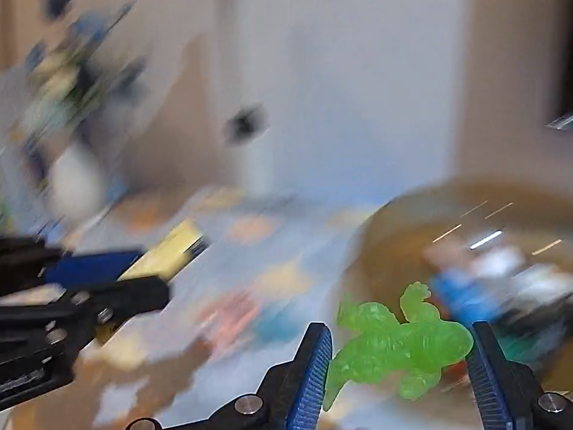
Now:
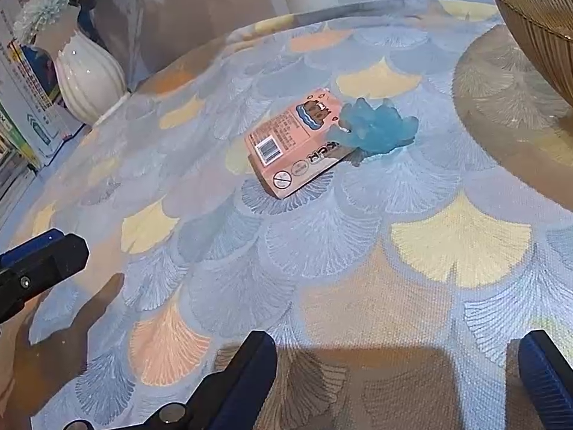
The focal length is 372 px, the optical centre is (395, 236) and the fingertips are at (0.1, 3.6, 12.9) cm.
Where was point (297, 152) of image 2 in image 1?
[227, 335]
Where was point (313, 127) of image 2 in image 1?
[239, 320]
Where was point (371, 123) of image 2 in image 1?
[275, 325]
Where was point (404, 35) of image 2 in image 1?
[316, 237]
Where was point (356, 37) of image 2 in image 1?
[282, 232]
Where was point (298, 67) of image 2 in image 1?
[236, 253]
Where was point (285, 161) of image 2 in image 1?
[219, 340]
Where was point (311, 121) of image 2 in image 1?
[238, 315]
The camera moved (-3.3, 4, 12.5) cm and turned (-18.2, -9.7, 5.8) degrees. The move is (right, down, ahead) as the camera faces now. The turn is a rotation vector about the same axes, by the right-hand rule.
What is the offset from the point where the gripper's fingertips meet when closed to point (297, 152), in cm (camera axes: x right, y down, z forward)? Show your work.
Same point in image 1: (227, 335)
Lens distortion: too large to triangulate
Estimated depth ≈ 18.0 cm
Right of the camera ≈ -4.9 cm
Down from the camera ≈ -4.2 cm
Offset = (right, down, depth) - fingertips = (-4.9, -4.2, 18.0) - (0.1, 3.6, 12.9) = (-5.0, -7.8, 5.1) cm
Would closing now pinch that exact spot? no
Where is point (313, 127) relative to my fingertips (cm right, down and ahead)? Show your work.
Same point in image 1: (239, 320)
Lens distortion: too large to triangulate
Estimated depth ≈ 18.3 cm
Right of the camera ≈ -4.2 cm
Down from the camera ≈ -5.6 cm
Offset = (right, down, depth) - fingertips = (-4.2, -5.6, 18.3) - (0.1, 3.6, 12.9) = (-4.3, -9.2, 5.4) cm
Would closing now pinch that exact spot? no
